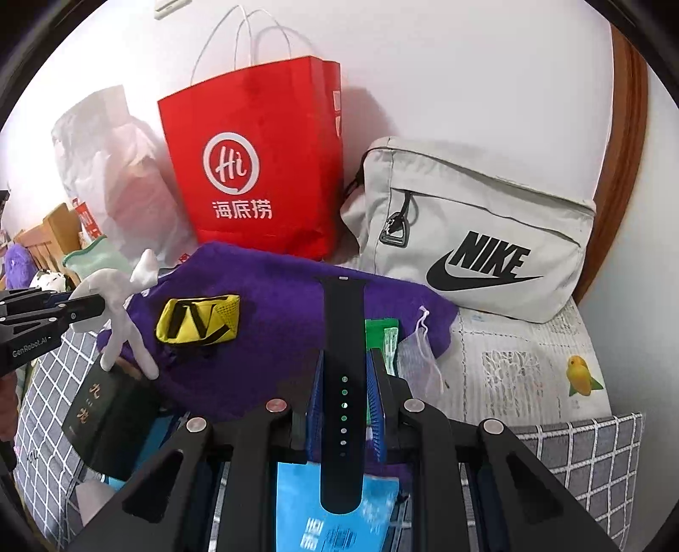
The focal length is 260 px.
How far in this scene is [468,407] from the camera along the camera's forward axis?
21.5 cm

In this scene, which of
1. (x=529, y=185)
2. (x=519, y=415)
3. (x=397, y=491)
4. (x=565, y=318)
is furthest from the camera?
(x=565, y=318)

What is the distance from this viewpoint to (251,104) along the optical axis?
219 mm

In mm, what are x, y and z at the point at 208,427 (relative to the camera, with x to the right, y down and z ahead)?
(-42, 42, 64)

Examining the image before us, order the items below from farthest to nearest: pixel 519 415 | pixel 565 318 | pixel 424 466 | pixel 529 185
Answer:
pixel 565 318
pixel 529 185
pixel 519 415
pixel 424 466

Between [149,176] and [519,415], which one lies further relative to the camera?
[149,176]

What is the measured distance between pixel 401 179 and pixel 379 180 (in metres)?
0.028

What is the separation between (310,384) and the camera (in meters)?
0.090

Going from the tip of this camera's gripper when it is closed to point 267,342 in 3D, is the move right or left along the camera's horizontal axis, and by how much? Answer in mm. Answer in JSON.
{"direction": "left", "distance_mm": 85}

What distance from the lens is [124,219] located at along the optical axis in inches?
10.83

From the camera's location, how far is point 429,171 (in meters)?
0.254

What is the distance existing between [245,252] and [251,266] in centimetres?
2.3

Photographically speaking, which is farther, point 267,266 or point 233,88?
point 267,266

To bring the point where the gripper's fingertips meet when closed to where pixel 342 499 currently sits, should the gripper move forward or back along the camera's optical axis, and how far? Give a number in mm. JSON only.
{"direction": "back", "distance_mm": 30}

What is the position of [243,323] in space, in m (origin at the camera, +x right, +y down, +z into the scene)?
(-0.119, 0.040, 0.287)

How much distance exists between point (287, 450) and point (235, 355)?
0.216 metres

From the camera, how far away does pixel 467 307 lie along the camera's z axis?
11.65 inches

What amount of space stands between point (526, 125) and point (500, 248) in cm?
23.9

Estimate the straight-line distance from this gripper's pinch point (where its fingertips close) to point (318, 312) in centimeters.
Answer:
17.3

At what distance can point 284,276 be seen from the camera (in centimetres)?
32.8

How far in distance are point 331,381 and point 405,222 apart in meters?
0.214

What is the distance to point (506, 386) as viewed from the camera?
225 mm

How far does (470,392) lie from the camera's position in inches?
8.92

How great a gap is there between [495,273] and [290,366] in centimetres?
24.1

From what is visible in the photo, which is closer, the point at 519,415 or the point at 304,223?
the point at 519,415

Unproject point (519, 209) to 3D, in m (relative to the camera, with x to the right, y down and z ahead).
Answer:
(0.197, -0.090, 0.239)

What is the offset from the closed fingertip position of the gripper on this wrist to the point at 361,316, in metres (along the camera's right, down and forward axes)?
(0.007, -0.023, 0.004)
